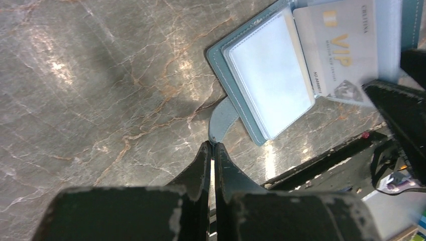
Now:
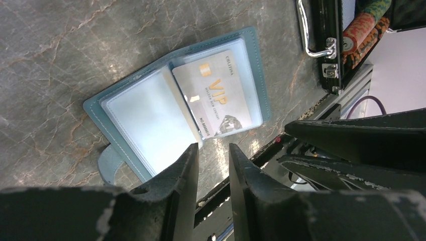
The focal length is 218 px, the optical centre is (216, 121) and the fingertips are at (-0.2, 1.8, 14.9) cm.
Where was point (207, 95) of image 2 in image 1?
[326, 50]
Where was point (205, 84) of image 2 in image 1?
[327, 35]
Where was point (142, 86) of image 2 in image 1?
[263, 32]
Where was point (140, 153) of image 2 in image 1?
[255, 109]
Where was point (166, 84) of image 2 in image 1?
[287, 30]
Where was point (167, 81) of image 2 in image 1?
[287, 26]
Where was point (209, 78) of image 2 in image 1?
[333, 29]
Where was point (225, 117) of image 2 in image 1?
[344, 82]
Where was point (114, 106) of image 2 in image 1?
[236, 54]
